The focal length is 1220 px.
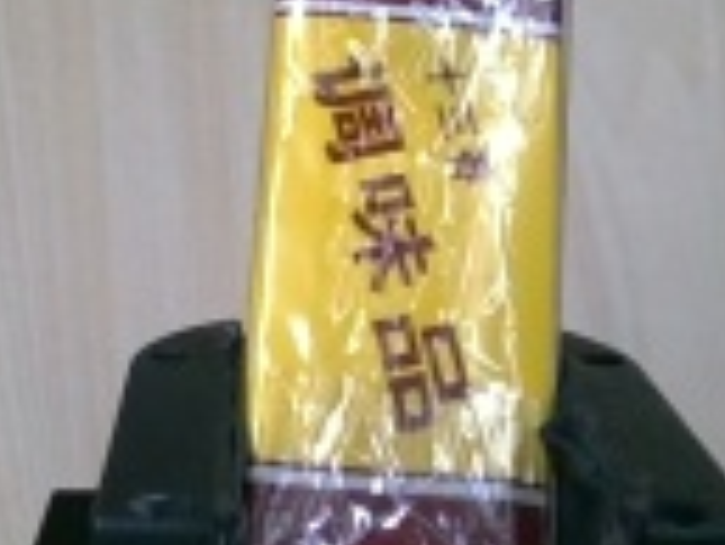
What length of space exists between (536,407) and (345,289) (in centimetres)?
1.7

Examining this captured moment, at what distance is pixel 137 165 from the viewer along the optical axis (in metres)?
0.294

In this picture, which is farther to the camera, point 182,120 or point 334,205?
point 182,120

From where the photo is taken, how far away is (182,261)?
0.944 feet

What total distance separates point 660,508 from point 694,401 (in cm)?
22.6

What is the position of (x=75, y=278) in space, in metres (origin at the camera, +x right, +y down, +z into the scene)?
(-0.068, 0.001, 0.283)

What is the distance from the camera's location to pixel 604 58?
32.0 cm

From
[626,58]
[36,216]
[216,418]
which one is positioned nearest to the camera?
[216,418]

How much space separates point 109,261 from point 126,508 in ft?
0.710

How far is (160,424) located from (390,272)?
0.021 m

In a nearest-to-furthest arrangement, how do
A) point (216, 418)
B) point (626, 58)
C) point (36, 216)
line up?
point (216, 418) < point (36, 216) < point (626, 58)

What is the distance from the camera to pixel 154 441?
0.084 meters

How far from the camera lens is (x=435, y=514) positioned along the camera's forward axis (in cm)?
8.9

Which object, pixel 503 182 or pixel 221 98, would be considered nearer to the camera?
pixel 503 182

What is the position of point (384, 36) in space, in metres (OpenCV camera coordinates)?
(0.002, -0.019, 0.098)

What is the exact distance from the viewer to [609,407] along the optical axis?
0.301ft

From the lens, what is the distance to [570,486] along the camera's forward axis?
0.281 feet

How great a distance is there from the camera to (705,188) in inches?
12.30

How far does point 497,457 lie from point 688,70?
0.251 meters

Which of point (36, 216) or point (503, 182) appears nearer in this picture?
point (503, 182)

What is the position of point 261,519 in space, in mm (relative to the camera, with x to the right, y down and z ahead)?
(-8, 18, 89)

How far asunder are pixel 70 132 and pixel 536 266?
21.9 cm

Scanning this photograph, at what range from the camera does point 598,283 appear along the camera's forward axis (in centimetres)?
30.1
